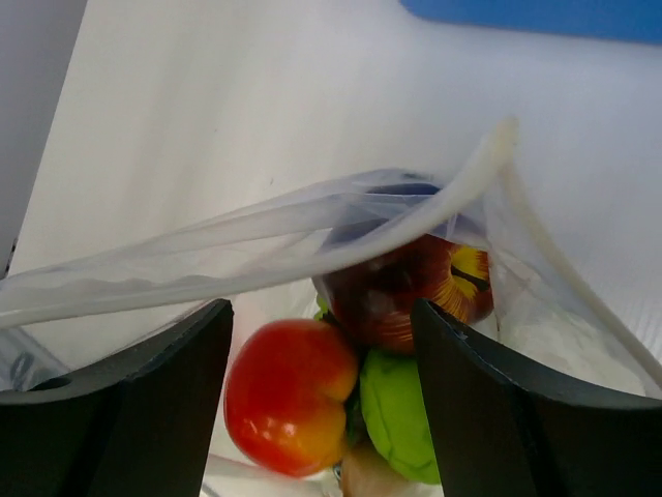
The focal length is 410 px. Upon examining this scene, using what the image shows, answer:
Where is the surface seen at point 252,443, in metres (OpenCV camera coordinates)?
(-0.033, 0.081, 0.170)

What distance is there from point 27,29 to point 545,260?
63.8 centimetres

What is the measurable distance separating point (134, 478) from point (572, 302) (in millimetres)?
253

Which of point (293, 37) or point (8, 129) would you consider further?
point (8, 129)

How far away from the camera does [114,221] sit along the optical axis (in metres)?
0.441

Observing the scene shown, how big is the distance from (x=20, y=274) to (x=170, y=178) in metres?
0.273

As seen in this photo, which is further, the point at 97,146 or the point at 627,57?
the point at 97,146

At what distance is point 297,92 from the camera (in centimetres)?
34.9

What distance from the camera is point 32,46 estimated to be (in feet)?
1.676

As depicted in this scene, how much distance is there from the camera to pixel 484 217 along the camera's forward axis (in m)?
0.270

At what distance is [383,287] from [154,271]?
0.960 feet

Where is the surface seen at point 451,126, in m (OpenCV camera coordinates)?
(0.086, -0.089, 0.289)

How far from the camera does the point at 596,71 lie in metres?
0.252

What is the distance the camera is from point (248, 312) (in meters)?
0.352

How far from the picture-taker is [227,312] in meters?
0.142

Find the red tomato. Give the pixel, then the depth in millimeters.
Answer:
(281, 400), 171 millimeters

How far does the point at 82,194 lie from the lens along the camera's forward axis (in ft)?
1.544

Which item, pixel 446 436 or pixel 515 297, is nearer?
pixel 446 436
